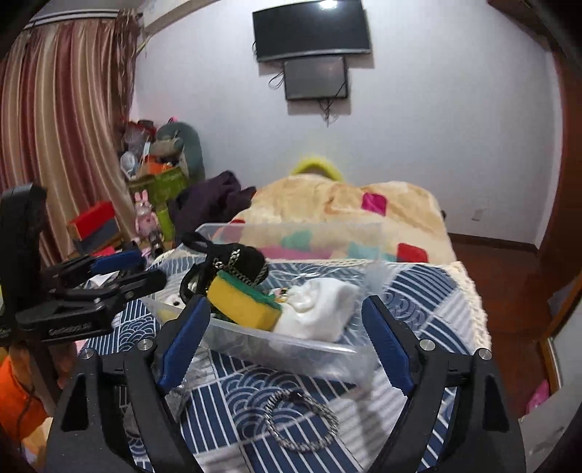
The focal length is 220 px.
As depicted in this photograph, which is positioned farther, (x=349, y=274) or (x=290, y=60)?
(x=290, y=60)

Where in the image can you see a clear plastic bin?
[291,346]

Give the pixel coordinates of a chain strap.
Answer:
(234,259)

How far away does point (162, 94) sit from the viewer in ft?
4.737

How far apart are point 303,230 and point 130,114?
2294 mm

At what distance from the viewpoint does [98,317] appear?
3.68 inches

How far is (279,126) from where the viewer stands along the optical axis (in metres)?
1.402

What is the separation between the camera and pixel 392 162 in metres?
1.301

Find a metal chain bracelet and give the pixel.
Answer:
(302, 418)

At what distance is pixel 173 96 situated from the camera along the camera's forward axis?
1.440 m

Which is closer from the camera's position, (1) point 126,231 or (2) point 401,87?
(2) point 401,87

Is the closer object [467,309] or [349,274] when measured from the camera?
[467,309]

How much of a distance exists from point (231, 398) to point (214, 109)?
1.783 metres

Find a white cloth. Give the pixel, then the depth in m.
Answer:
(320, 306), 0.182 m

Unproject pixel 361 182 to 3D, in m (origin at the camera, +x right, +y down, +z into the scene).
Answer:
(0.531, -0.410, 1.444)

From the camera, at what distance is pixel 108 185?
1355mm

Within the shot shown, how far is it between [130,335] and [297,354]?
0.257 metres

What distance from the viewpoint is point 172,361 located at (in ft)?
0.219

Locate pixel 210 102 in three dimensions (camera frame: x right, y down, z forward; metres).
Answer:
(-0.568, -1.064, 1.417)

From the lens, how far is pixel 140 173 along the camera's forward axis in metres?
1.339

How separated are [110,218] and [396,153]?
174.6cm
